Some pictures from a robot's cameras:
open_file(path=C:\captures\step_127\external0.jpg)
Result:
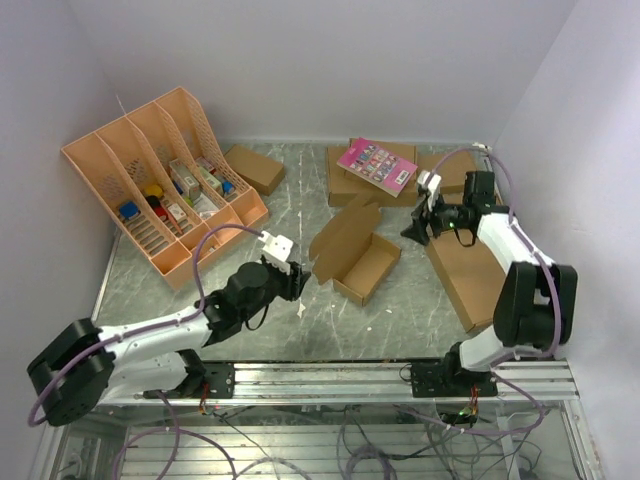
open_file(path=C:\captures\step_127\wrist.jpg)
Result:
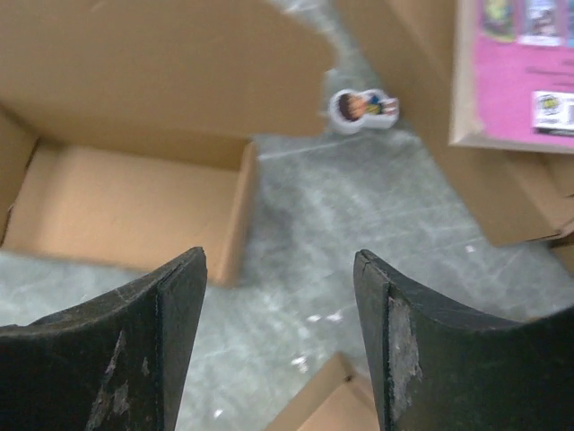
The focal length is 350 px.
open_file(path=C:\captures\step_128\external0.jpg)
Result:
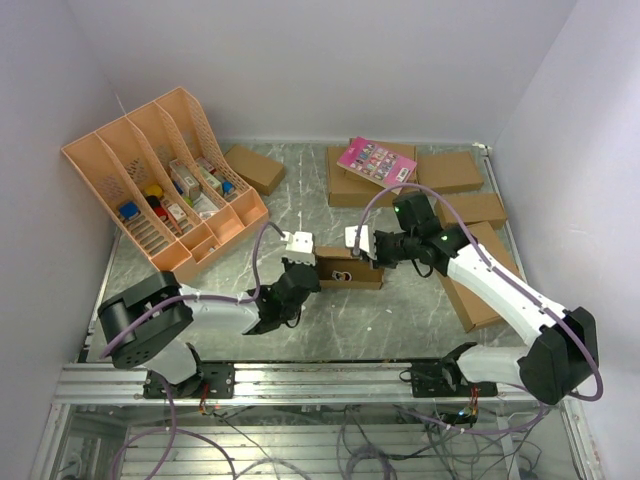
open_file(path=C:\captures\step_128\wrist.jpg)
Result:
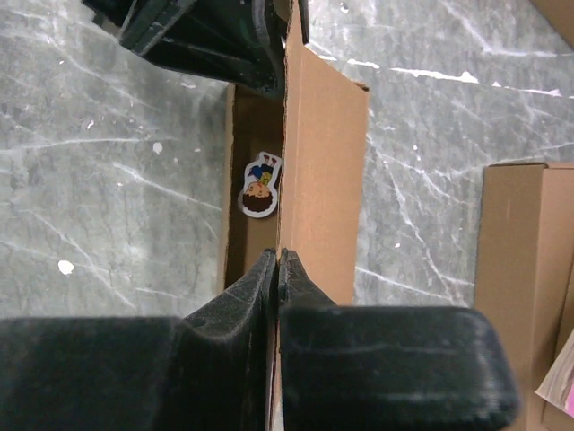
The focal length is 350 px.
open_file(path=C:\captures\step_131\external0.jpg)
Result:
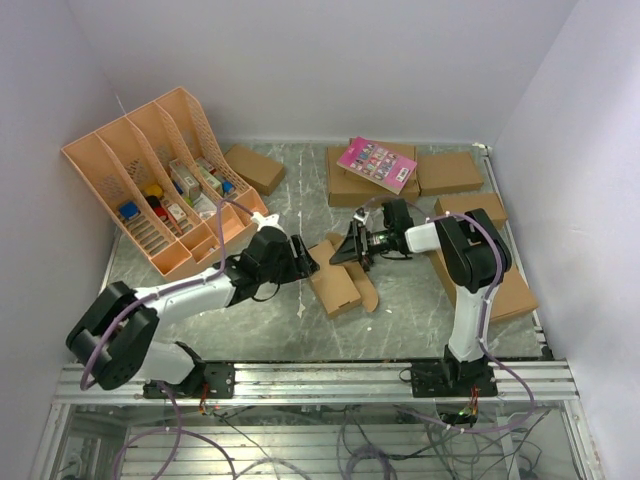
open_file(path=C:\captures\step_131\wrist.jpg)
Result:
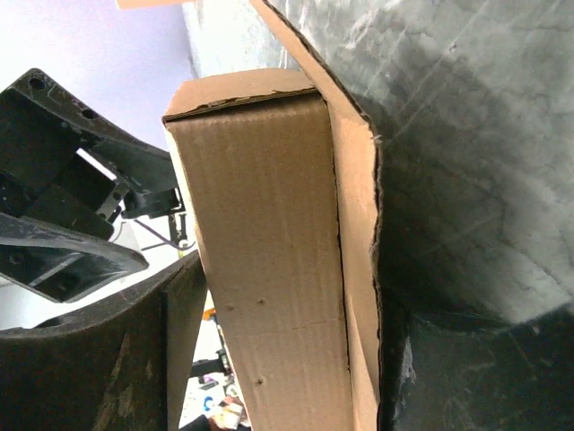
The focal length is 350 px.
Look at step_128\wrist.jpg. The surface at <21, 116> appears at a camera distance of 233 mm.
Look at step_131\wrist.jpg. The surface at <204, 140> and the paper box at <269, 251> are 40 mm apart.
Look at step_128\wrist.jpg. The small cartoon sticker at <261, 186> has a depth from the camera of 272 mm.
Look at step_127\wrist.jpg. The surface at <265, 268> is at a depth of 263 mm.
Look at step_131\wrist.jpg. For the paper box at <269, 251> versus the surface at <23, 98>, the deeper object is the surface at <23, 98>.
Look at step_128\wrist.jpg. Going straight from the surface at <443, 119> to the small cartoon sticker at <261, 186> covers 194 mm.
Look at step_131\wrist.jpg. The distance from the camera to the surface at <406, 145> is 100 mm.
